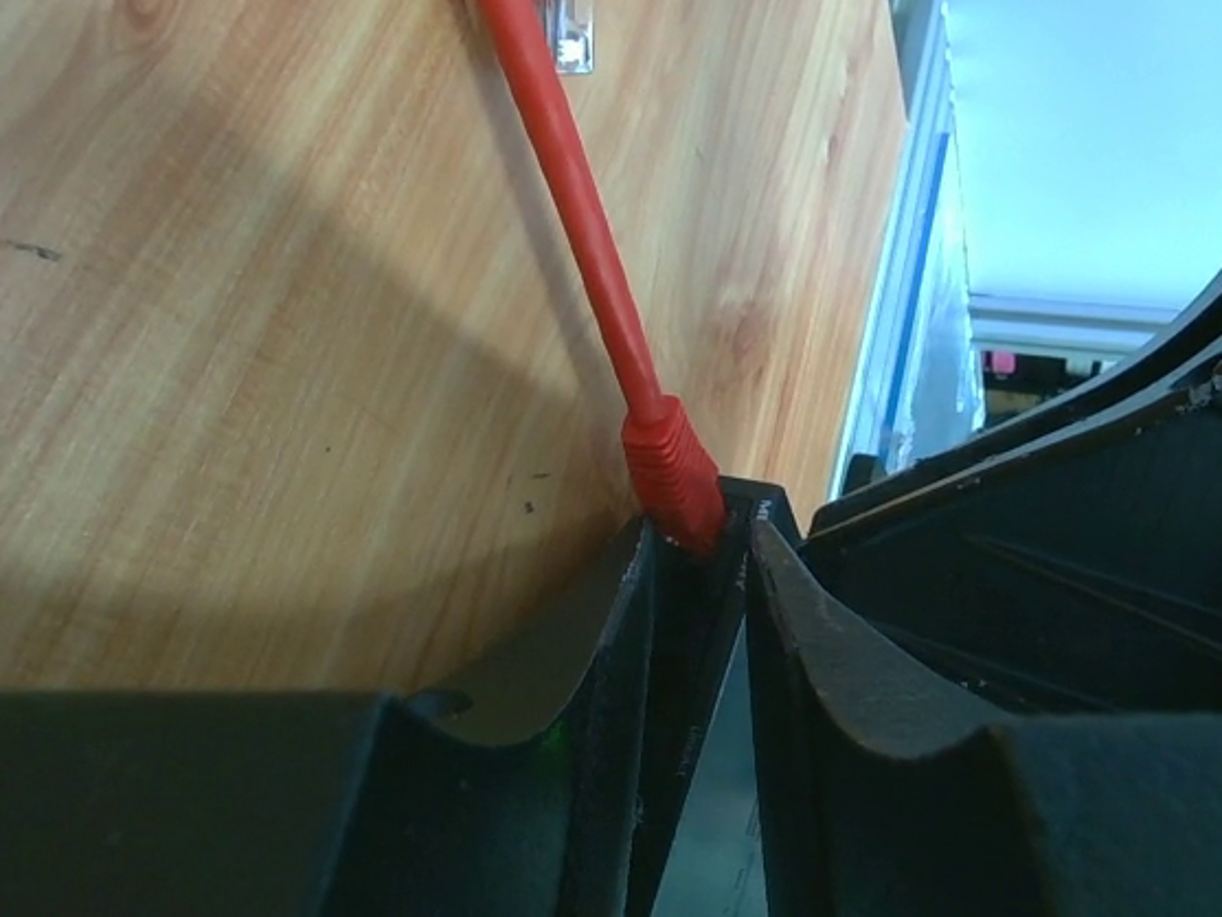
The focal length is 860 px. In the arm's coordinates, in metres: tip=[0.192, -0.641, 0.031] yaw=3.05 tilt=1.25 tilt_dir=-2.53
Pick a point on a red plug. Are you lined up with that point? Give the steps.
Red plug: pixel (672, 470)
Going straight down, the gripper lands at: (697, 532)
Gap right in the image ≈ -0.010 m
Gap up in the image ≈ 0.014 m
Image right, in the arm's axes = (cos(yaw), sin(yaw)) = (cos(3.05), sin(3.05)) = (-0.996, 0.091)
Image up, in the arm's axes = (-sin(yaw), cos(yaw)) = (-0.091, -0.996)
Move = gap right · image right + gap up · image up = -0.010 · (-0.996, 0.091) + 0.014 · (-0.091, -0.996) = (0.009, -0.015) m
New position = tip + move = (0.192, -0.641) + (0.009, -0.015) = (0.201, -0.656) m
Length of the move = √(0.009² + (-0.015)²) = 0.017 m
Lined up (within 0.02 m)? 0.017 < 0.02, so yes
